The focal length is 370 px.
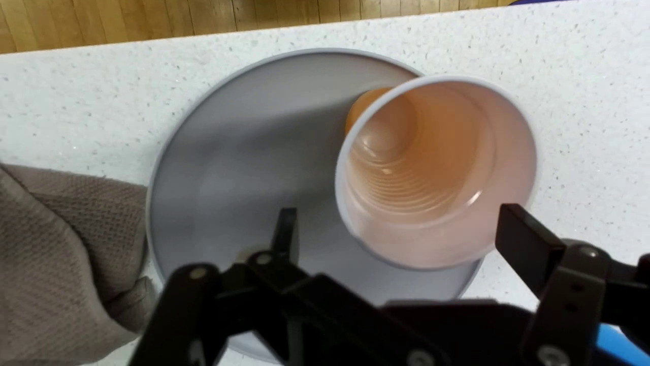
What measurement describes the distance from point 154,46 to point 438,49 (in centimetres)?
18.9

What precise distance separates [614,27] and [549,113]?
0.233 feet

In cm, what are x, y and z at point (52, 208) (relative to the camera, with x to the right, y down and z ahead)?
(-19.1, 1.7, 25.9)

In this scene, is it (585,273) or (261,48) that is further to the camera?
(261,48)

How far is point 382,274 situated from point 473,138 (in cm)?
15.5

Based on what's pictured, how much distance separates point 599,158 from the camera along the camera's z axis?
306mm

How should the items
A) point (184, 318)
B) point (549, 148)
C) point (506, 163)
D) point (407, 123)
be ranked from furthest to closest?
point (549, 148) → point (407, 123) → point (506, 163) → point (184, 318)

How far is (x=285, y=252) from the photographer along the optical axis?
125mm

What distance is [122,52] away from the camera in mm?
238

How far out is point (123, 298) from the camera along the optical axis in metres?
0.288

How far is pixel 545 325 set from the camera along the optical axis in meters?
0.077

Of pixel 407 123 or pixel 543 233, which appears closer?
pixel 543 233

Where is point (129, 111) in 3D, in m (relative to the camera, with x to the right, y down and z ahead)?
(-0.133, -0.049, 0.251)

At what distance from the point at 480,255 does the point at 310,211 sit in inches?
5.63

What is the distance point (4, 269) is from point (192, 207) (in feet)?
0.446

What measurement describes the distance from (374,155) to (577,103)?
0.163 metres

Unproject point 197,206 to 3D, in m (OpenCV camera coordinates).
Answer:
(-0.096, 0.017, 0.275)

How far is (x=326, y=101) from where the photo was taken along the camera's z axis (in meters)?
0.261

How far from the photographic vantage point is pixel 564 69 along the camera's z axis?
10.81 inches

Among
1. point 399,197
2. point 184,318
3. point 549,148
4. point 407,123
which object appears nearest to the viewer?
point 184,318

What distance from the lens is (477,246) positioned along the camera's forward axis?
0.587ft

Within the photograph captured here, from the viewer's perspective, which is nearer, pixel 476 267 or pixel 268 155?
pixel 268 155

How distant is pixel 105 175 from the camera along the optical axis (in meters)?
0.264
